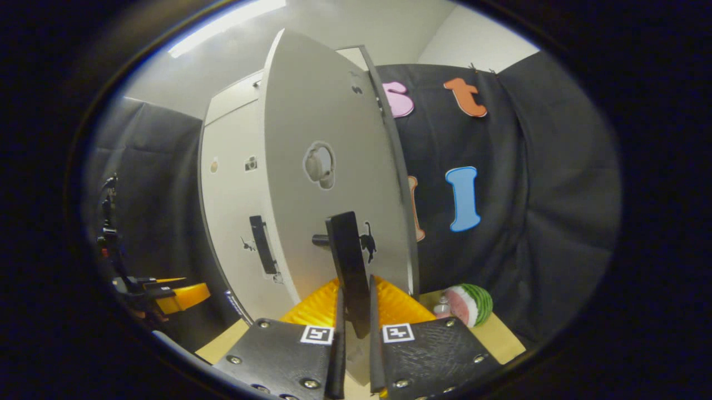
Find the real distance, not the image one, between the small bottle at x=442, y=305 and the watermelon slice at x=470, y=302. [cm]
Around 11.1 cm.
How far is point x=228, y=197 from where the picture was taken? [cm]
Around 32.2 cm.
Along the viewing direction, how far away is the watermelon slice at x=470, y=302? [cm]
Around 45.9 cm.
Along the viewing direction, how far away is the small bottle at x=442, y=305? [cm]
Around 49.2 cm.
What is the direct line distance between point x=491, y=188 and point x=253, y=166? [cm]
Around 82.4 cm.
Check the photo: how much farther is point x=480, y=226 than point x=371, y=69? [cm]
Around 34.3 cm.
